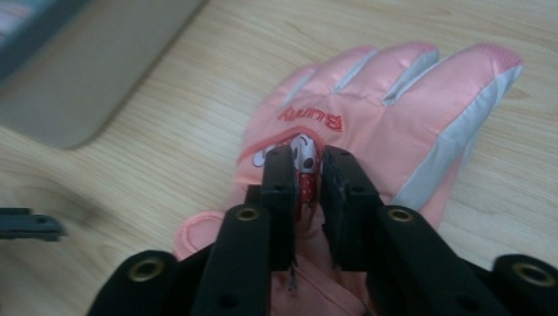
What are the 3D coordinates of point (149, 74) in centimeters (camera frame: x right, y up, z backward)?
(-11.0, 7.1, -24.2)

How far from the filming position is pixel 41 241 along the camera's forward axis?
189 millimetres

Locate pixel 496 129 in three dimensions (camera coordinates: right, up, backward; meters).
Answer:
(0.146, 0.019, -0.190)

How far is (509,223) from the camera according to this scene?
16.5cm

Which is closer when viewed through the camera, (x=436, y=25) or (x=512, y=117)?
(x=512, y=117)

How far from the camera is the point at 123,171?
20.5 centimetres

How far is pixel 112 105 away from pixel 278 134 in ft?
0.51

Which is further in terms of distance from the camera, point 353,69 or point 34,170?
point 34,170

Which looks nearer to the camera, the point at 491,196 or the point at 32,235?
the point at 32,235

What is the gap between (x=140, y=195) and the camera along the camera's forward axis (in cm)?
19.6

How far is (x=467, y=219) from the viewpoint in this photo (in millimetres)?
168

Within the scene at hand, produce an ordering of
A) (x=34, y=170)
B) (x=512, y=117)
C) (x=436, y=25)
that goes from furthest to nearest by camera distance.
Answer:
1. (x=436, y=25)
2. (x=34, y=170)
3. (x=512, y=117)

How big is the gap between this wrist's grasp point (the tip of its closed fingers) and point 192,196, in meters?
0.10

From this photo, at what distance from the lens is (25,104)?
166 millimetres

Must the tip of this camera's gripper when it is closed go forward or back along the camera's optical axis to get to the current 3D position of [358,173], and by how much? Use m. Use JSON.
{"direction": "back", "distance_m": 0.026}

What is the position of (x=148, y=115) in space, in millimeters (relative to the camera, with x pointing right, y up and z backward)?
(-103, 33, -224)

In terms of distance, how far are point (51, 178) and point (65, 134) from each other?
1.44 inches

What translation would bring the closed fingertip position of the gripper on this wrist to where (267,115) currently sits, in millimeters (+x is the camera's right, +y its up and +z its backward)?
(-15, 29, -42)

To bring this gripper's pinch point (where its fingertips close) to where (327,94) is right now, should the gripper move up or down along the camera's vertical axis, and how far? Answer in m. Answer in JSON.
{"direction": "up", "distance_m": 0.039}

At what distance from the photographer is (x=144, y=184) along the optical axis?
0.20 meters

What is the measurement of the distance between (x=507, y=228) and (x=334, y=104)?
0.13m

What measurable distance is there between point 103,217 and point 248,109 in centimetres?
12.5

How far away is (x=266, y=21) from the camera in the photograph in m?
0.26

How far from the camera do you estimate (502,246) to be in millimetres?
160

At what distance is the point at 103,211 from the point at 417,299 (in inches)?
8.06

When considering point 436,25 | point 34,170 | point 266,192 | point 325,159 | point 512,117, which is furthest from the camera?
point 436,25
